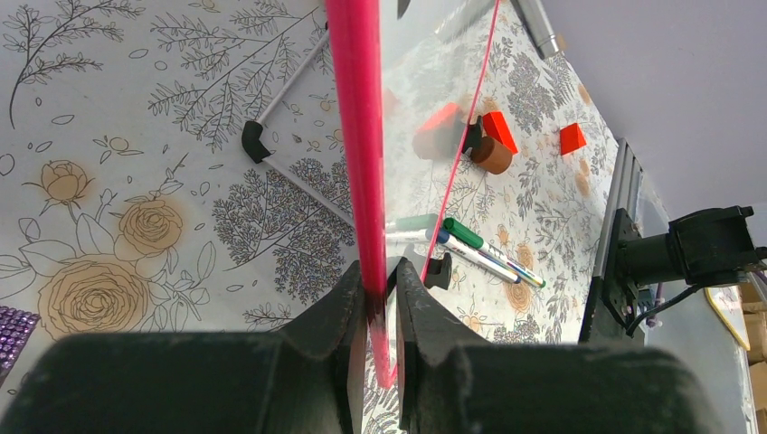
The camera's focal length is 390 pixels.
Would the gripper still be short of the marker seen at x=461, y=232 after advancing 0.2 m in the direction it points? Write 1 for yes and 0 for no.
0
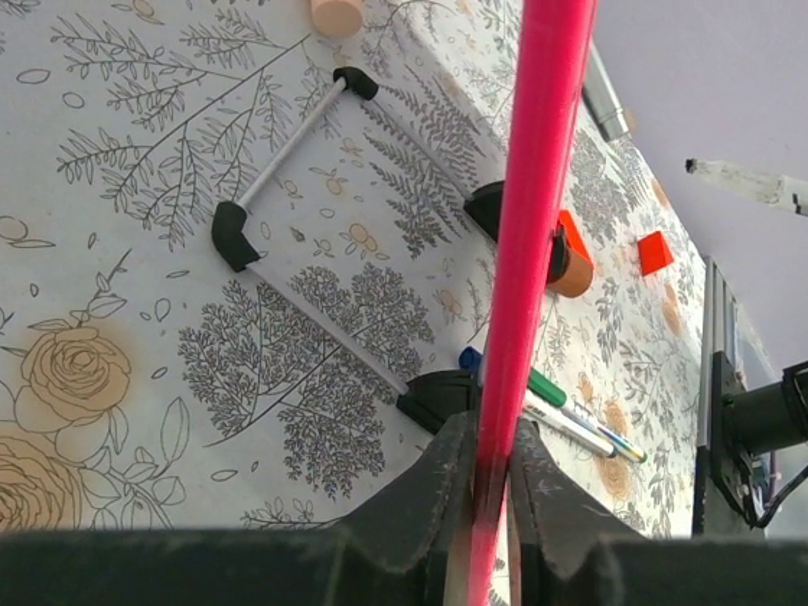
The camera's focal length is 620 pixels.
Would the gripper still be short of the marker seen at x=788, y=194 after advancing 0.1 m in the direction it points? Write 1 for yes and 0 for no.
0
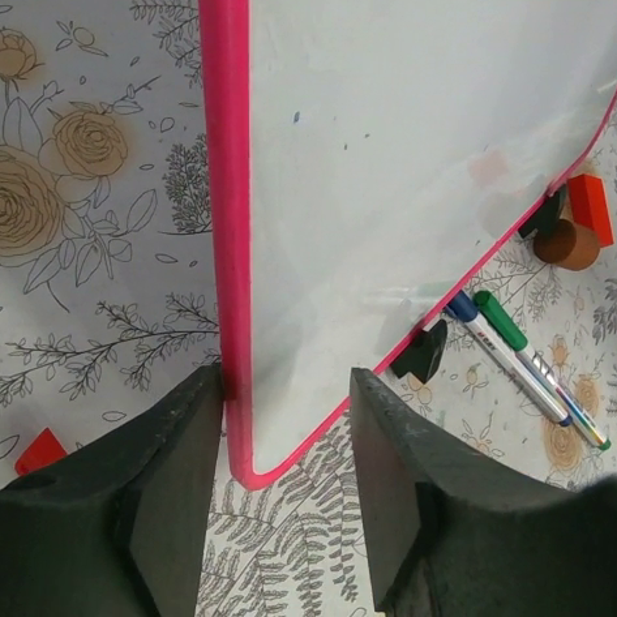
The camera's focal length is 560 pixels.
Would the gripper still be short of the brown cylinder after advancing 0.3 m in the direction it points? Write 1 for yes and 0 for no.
0
